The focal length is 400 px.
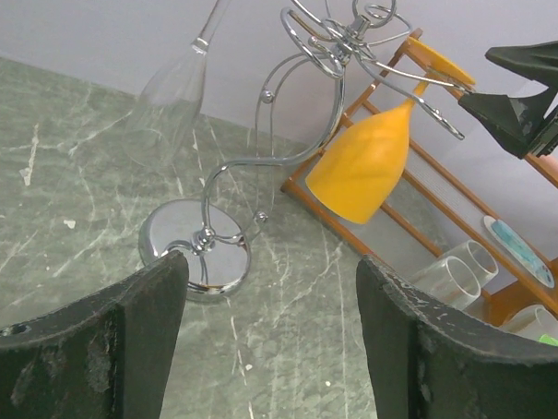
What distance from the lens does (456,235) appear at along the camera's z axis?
908 millimetres

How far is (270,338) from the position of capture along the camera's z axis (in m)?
0.495

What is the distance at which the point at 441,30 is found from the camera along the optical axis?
70.8 centimetres

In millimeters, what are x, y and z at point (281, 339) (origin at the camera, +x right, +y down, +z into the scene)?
(4, 164, 503)

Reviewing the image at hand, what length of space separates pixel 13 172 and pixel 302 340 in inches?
15.68

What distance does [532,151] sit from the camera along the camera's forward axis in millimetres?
382

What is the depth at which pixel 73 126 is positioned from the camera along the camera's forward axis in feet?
1.765

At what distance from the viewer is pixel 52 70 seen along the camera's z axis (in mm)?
581

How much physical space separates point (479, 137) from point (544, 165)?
38.5 cm

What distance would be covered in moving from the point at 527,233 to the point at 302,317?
57.4cm

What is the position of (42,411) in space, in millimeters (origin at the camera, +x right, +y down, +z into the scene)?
(-37, 32, 63)

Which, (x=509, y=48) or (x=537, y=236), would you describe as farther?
(x=537, y=236)

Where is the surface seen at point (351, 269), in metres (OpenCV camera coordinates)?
(0.122, 0.101, 0.664)

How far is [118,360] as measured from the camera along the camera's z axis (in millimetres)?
89

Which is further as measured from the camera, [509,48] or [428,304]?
[509,48]

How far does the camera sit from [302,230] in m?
0.660

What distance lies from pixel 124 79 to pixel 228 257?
33.9 cm

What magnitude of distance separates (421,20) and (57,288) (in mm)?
679

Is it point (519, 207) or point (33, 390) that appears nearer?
point (33, 390)

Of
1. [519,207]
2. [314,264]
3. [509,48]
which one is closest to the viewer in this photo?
[509,48]

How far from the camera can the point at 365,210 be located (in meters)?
0.404

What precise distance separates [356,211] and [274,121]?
418 mm

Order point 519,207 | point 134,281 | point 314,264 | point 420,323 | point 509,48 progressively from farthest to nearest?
point 519,207 > point 314,264 > point 509,48 > point 134,281 > point 420,323
